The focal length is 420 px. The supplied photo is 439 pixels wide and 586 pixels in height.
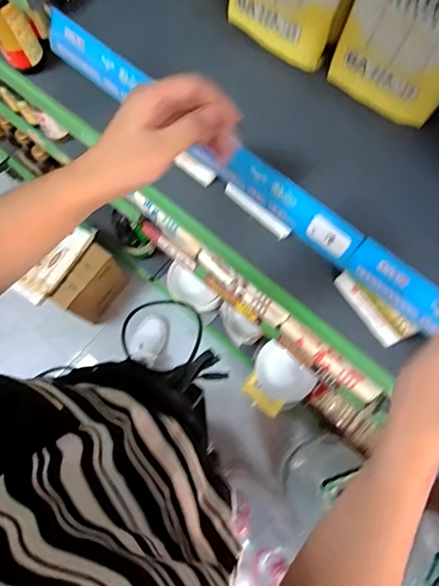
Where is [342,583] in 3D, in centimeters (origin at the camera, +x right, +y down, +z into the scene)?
(9.0, 21.2, 31.0)

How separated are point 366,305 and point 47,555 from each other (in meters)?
0.560

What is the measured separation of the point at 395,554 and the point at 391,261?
24.0 cm

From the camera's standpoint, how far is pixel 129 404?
44.1 centimetres

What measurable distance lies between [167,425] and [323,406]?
838mm

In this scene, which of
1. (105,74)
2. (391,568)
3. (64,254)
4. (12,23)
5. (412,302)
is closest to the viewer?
(391,568)

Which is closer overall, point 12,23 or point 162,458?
point 162,458

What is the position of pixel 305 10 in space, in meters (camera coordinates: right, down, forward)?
(0.087, -0.286, 0.415)

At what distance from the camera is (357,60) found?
42.0cm

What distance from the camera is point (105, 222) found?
1.275 m

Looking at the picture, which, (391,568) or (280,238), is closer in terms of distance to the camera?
(391,568)

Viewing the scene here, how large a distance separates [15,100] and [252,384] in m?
0.952

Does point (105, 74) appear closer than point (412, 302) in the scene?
No

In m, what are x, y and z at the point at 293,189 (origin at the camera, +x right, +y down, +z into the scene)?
(0.075, -0.105, 0.421)

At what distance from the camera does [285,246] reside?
0.730 meters

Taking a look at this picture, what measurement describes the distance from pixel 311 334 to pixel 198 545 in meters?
0.540

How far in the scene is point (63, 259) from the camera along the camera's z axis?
47.91 inches

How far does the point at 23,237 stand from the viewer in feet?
1.136

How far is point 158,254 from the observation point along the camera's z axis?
1377 millimetres

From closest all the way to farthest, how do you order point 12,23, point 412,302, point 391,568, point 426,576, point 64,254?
1. point 391,568
2. point 412,302
3. point 12,23
4. point 426,576
5. point 64,254

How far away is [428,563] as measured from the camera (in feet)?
2.808

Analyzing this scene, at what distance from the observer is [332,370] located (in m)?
0.893

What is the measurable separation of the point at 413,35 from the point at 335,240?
19.7cm
